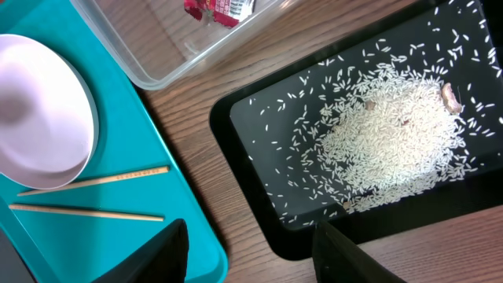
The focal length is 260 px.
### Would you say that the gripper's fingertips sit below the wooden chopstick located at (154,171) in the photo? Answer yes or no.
Yes.

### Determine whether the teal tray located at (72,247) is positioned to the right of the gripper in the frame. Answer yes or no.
No

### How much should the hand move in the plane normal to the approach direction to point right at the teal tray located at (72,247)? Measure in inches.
The alignment correction needed for the teal tray located at (72,247) in the gripper's own frame is 10.5 in to the left and 9.1 in down.

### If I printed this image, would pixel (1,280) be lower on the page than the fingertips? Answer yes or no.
Yes.

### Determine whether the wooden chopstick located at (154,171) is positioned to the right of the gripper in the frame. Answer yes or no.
No

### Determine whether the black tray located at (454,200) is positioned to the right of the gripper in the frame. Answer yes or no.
Yes

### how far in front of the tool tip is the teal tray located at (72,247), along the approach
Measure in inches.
Around 8.0 in to go.

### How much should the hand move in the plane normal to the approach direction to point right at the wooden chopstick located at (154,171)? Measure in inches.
It's 4.7 in to the left and 3.8 in down.

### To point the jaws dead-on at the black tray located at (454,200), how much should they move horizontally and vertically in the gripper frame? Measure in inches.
To line the gripper up with the black tray located at (454,200) in its own frame, it should move 7.9 in to the right and 3.3 in down.

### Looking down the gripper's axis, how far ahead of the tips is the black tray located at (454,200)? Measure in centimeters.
13.0 cm along the approach axis.

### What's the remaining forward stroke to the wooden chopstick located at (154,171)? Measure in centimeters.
Looks like 19.9 cm.

